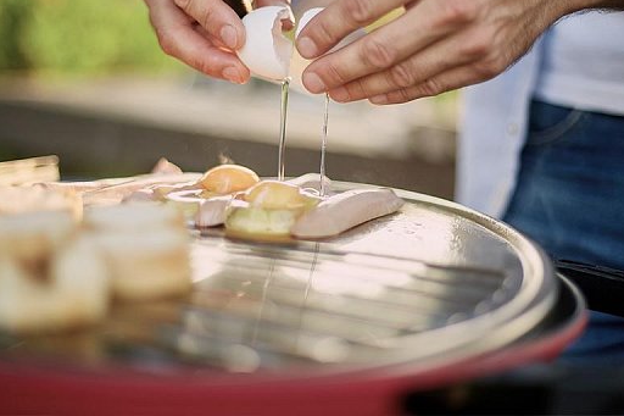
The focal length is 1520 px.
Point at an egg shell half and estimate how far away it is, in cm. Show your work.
Position in the image: (267, 43)
Opposite edges: (267, 6), (267, 79)
Apparent span = 79 - 6 = 73 px
Actual span ≈ 4.3 cm
Depth = focal length × actual span / apparent span = 1520 × 4.3 / 73 = 89.5 cm
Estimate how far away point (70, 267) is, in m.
0.686
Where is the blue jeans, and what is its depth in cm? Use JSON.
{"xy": [599, 209], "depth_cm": 113.0}
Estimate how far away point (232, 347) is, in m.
0.675
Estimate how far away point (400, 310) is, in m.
0.720
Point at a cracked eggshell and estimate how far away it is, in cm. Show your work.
Position in the image: (304, 61)
Opposite edges: (290, 76), (361, 28)
Apparent span = √((361 - 290)² + (76 - 28)²) = 86 px
Actual span ≈ 5.0 cm
Depth = focal length × actual span / apparent span = 1520 × 5.0 / 86 = 88.4 cm
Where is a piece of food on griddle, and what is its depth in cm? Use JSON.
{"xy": [28, 272], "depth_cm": 69.9}
